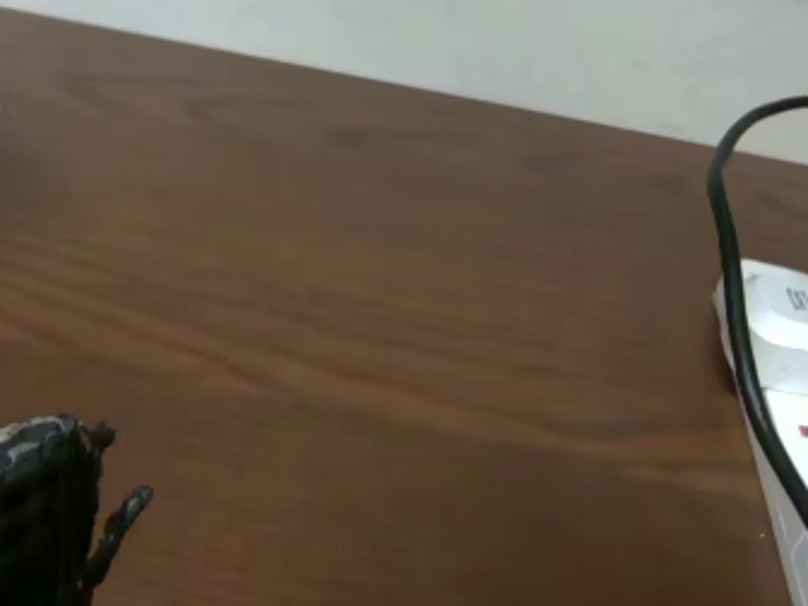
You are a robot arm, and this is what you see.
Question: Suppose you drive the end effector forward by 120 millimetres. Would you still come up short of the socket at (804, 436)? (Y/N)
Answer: Y

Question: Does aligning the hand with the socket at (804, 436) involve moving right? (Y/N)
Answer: Y

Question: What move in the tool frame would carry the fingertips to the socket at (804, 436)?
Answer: right by 131 millimetres, then down by 141 millimetres, then forward by 172 millimetres

